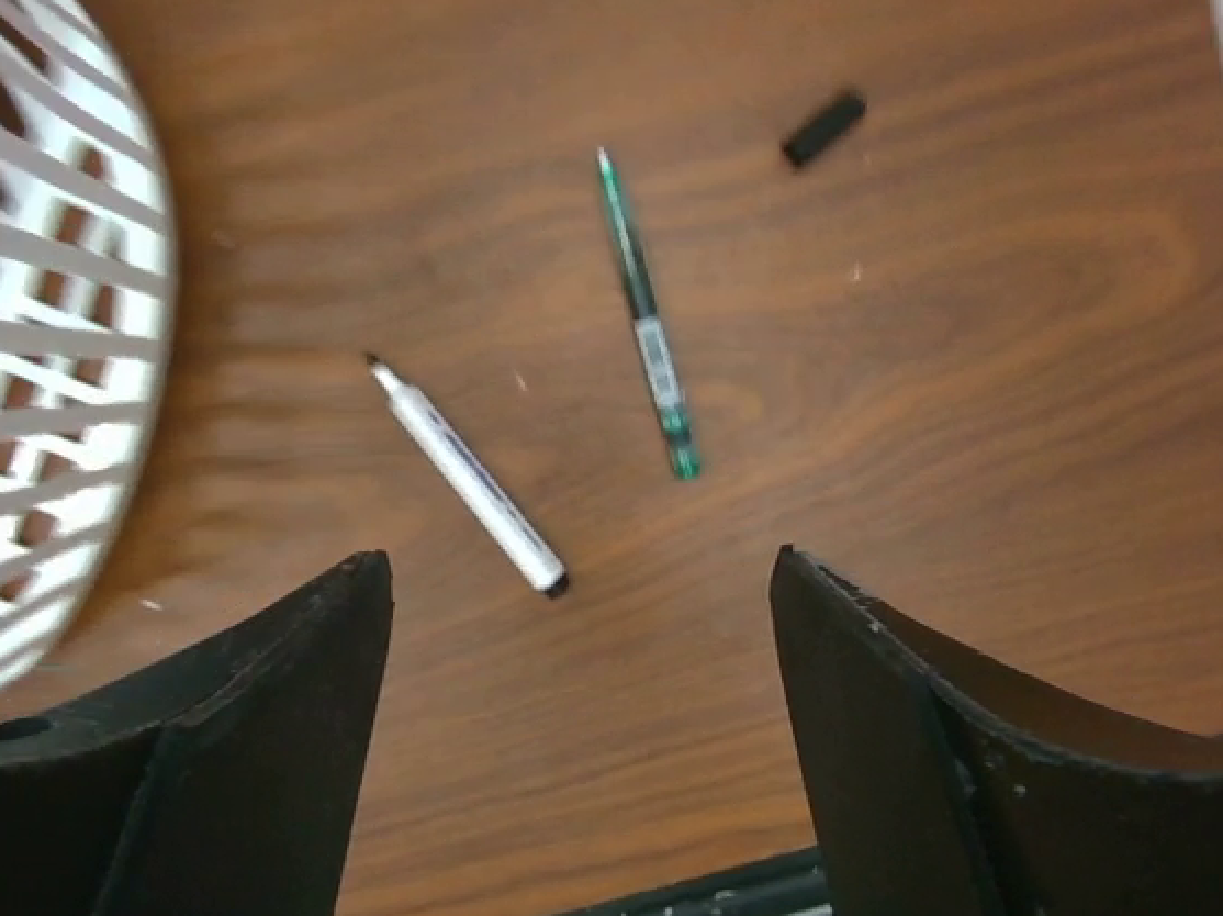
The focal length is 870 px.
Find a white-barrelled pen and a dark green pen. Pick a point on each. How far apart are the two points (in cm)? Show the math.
White-barrelled pen: pixel (433, 436), depth ~ 31.2 cm
Dark green pen: pixel (668, 398), depth ~ 31.1 cm
Gap across the image ~ 8.5 cm
Depth gap = 31.2 - 31.1 = 0.1 cm
Straight-line distance = sqrt(gap across the image**2 + depth gap**2) = sqrt(8.5**2 + 0.1**2) = 8.5 cm
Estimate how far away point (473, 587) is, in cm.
32.4
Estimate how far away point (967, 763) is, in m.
0.074
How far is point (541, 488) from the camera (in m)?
0.321
